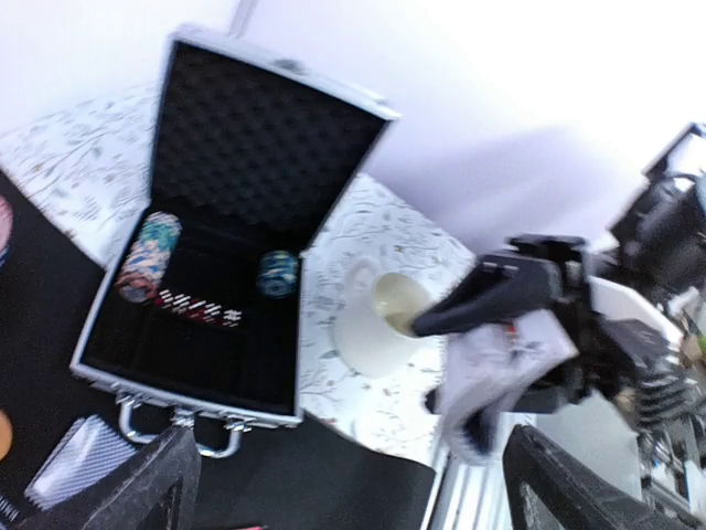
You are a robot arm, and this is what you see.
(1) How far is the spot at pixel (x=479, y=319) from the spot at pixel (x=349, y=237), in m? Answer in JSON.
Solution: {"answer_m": 0.401}
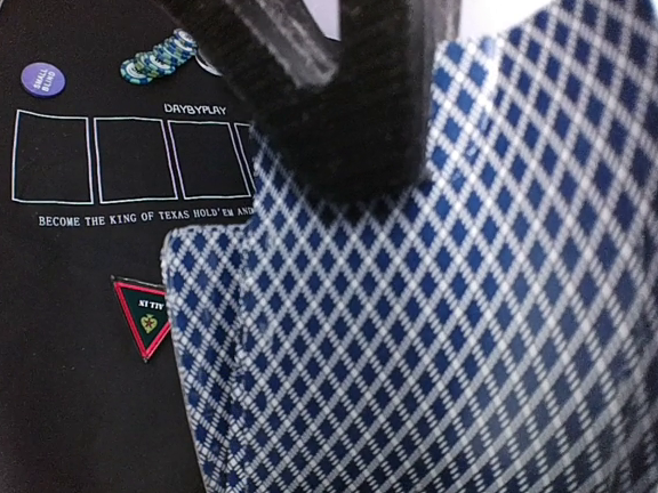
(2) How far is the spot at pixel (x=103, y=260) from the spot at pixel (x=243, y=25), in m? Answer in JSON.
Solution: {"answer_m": 0.275}
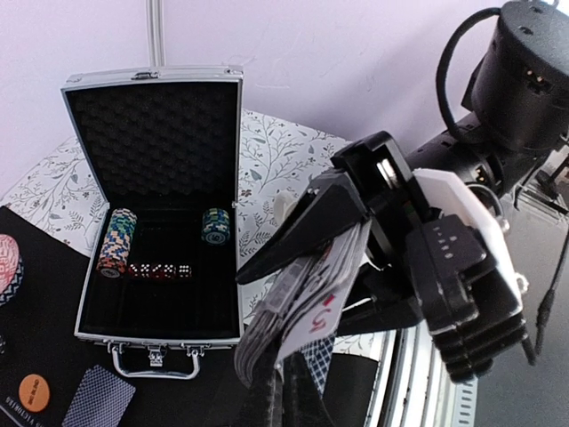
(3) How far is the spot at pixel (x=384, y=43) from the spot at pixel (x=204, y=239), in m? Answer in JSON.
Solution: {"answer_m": 0.526}
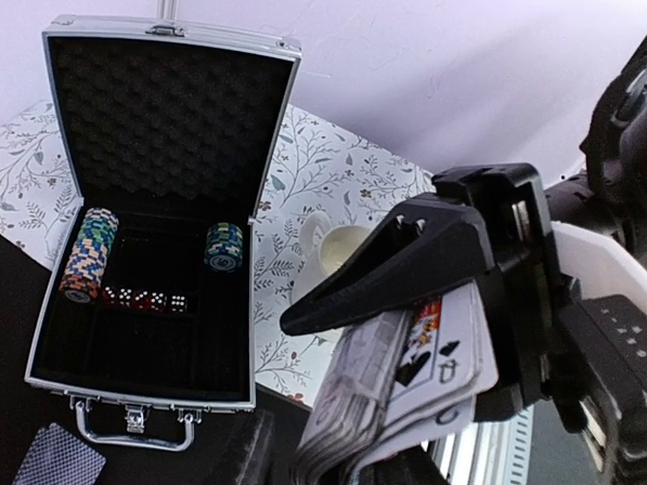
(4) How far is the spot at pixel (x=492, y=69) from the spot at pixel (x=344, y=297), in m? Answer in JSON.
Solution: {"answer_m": 0.587}
